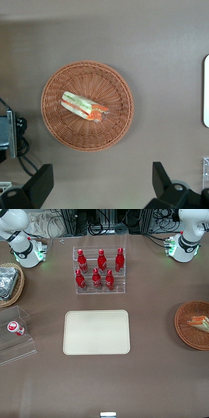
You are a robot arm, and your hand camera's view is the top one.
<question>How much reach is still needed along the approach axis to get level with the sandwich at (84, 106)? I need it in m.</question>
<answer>0.319 m</answer>
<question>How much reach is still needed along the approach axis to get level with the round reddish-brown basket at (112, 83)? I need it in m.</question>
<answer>0.418 m</answer>
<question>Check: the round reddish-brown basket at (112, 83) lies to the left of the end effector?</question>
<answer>yes</answer>
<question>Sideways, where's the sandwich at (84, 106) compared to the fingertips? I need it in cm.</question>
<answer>left by 10.3 cm</answer>
